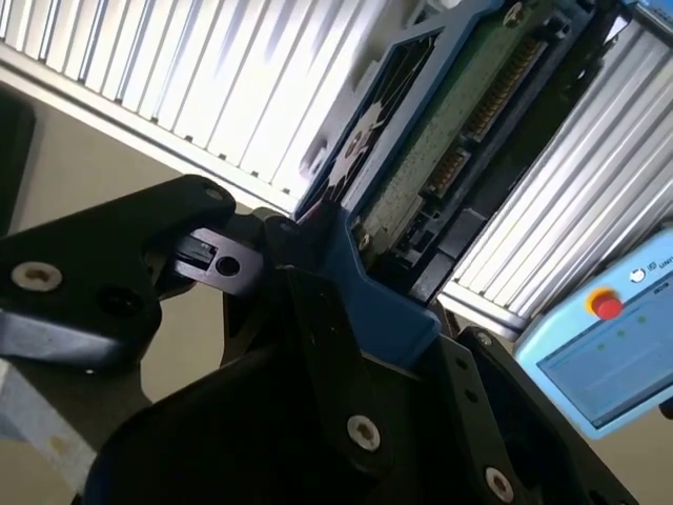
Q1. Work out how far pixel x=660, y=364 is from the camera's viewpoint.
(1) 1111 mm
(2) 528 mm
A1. (2) 528 mm

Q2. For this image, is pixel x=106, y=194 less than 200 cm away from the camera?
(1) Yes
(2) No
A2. (1) Yes

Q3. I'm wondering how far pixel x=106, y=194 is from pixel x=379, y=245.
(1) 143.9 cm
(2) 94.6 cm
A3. (1) 143.9 cm

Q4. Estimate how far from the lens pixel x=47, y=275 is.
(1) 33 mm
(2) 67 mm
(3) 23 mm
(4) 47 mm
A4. (2) 67 mm

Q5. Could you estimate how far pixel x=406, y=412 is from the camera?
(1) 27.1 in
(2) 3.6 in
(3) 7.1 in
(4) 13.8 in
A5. (2) 3.6 in

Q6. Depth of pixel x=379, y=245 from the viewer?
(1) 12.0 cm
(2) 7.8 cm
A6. (1) 12.0 cm

